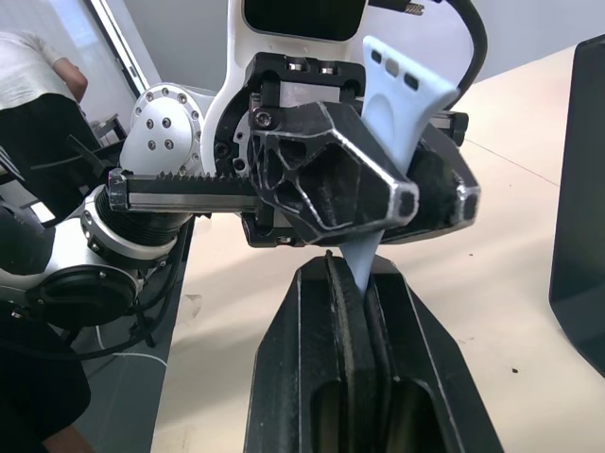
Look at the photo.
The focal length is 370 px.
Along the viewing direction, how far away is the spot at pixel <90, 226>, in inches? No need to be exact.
9 inches

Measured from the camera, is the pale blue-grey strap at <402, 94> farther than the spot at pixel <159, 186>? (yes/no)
no

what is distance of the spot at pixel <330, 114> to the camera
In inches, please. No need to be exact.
3 inches

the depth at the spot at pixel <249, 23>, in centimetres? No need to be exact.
13 centimetres

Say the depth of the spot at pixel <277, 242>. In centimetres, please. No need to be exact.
12 centimetres

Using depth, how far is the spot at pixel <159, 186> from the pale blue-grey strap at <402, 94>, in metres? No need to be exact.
0.08 metres

